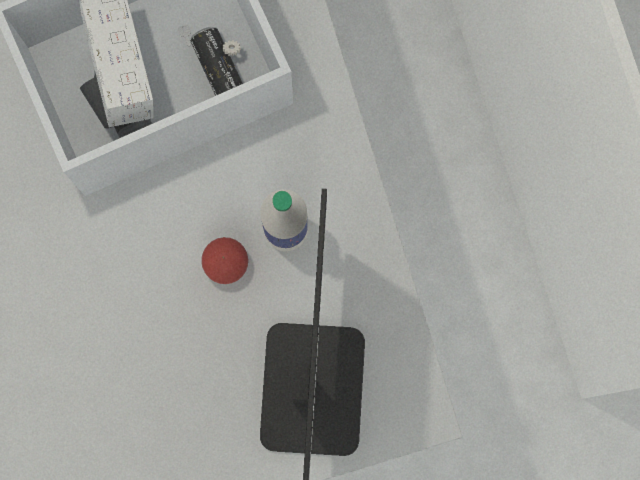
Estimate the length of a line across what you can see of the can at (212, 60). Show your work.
Actual size ≈ 4.9 cm
Edge pixels: (202, 65), (227, 54)
Size in the image = √((227 − 202)² + (65 − 54)²) = 27 px
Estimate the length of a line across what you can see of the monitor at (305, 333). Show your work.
Actual size ≈ 16.5 cm
Edge pixels: (268, 331), (363, 337)
Size in the image = √((363 − 268)² + (337 − 331)²) = 95 px
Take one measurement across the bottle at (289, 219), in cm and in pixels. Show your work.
Actual size ≈ 7.2 cm
Edge pixels: (262, 221), (306, 218)
Size in the image = √((306 − 262)² + (221 − 218)²) = 44 px
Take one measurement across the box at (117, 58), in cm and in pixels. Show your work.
Actual size ≈ 7.6 cm
Edge pixels: (94, 64), (140, 53)
Size in the image = √((140 − 94)² + (64 − 53)²) = 47 px
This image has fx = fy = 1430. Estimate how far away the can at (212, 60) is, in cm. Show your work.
Depth = focal length × actual size / size in the image = 1430 × 4.9 / 27 = 259.5 cm
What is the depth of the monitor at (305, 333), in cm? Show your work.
Depth = focal length × actual size / size in the image = 1430 × 16.5 / 95 = 248.4 cm
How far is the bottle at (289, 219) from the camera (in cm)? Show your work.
Depth = focal length × actual size / size in the image = 1430 × 7.2 / 44 = 234.0 cm
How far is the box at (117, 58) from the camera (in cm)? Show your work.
Depth = focal length × actual size / size in the image = 1430 × 7.6 / 47 = 231.2 cm
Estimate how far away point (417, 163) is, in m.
3.209
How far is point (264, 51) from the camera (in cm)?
247.4
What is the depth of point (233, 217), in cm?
250.5
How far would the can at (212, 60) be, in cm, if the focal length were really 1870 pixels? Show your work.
Depth = focal length × actual size / size in the image = 1870 × 4.9 / 27 = 339.4 cm
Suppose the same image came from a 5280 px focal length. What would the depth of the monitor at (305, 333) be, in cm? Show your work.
Depth = focal length × actual size / size in the image = 5280 × 16.5 / 95 = 917.1 cm
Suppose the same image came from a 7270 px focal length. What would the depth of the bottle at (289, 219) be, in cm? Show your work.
Depth = focal length × actual size / size in the image = 7270 × 7.2 / 44 = 1189.6 cm
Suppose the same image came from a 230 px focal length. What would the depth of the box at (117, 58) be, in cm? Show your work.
Depth = focal length × actual size / size in the image = 230 × 7.6 / 47 = 37.2 cm
